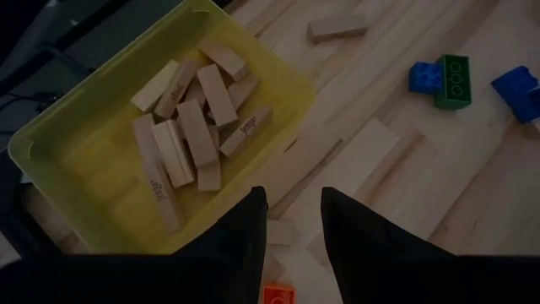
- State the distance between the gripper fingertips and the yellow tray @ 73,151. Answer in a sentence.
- Distance is 32.3 cm.
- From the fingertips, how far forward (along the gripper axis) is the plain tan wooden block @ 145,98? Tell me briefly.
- 22.9 cm in the pointing direction.
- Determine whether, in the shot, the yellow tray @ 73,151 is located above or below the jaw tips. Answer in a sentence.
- The yellow tray @ 73,151 appears above the jaw tips in the shot.
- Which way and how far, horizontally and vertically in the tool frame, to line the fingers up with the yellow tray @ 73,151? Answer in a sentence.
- The gripper should go 24.5 cm left and 5.0 cm down.
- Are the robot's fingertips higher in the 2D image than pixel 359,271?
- Yes.
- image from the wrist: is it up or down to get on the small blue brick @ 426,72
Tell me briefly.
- Looks like up.
